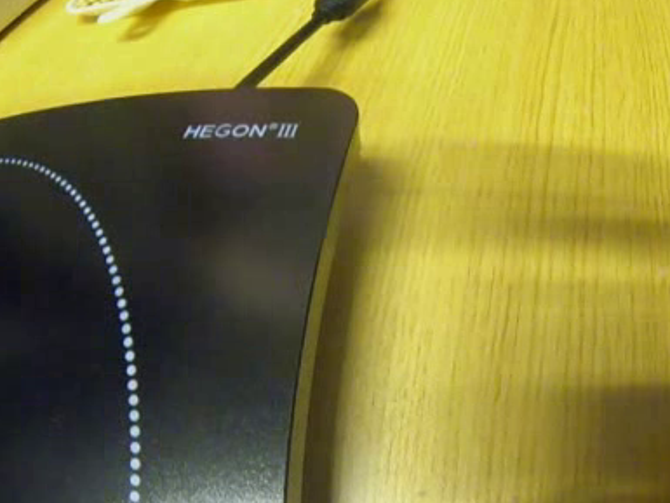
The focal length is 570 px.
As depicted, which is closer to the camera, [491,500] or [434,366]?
[491,500]

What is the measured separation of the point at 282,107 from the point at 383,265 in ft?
0.229

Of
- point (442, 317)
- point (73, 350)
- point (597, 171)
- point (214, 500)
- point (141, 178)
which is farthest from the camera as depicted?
point (597, 171)

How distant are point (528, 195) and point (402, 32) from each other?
12.5 centimetres

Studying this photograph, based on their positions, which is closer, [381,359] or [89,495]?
[89,495]

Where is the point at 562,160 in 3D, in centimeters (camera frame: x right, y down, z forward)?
(8.6, -4.4, 20.8)

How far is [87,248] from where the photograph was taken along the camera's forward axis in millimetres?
145

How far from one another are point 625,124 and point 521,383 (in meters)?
0.146

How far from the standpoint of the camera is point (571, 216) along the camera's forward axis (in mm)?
193

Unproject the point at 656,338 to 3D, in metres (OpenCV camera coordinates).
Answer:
(0.108, 0.030, 0.162)

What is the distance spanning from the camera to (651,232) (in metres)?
0.187

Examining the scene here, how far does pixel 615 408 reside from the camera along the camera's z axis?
0.151 m

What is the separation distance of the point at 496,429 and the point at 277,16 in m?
0.252

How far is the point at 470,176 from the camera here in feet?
0.679

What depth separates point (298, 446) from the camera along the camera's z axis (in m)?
0.119

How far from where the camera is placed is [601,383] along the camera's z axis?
156 mm

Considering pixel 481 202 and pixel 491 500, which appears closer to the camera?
pixel 491 500

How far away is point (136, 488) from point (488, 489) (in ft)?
0.329

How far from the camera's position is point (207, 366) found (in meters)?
0.123

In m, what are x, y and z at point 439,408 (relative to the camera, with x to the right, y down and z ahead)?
(0.031, 0.053, 0.159)

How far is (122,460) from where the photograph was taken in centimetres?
11.4

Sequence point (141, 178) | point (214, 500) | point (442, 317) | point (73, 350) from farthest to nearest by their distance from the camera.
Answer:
point (442, 317), point (141, 178), point (73, 350), point (214, 500)

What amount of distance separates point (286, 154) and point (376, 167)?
6.6cm
